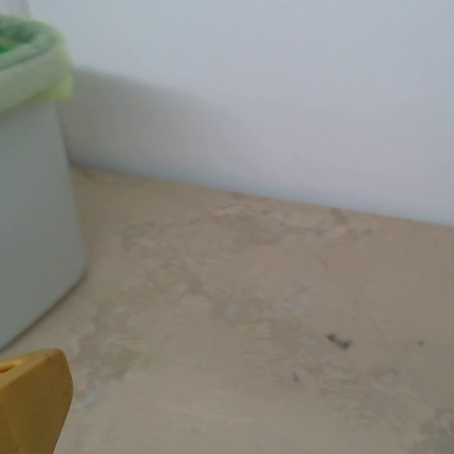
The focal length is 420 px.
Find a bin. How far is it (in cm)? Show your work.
Pixel: (12, 253)
Edges: (12, 19), (12, 338)
Apparent span = 338 − 19 = 319 px
True span ≈ 32.8 cm
Distance = focal length × true span ÷ apparent span = 420 × 32.8 ÷ 319 = 43.2 cm
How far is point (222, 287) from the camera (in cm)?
55.4
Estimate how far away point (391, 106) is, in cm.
60.1
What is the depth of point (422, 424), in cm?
42.6
